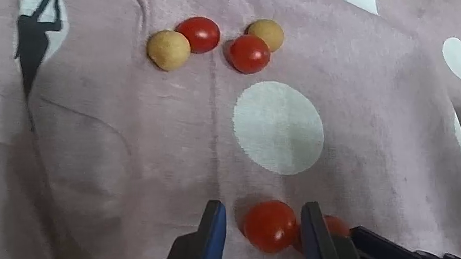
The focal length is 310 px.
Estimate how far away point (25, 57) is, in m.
0.12
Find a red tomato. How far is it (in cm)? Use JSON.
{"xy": [203, 34], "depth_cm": 20.0}
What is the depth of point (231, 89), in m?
0.21
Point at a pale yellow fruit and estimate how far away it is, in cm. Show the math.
Location: (169, 47)
Opposite edges: (154, 63), (183, 35)
Apparent size = sqrt((183 - 154)**2 + (63 - 35)**2) = 40 px
Actual size ~ 2.5 cm
Distance = focal length * actual size / apparent size = 310 * 2.5 / 40 = 19.4 cm
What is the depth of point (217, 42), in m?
0.21
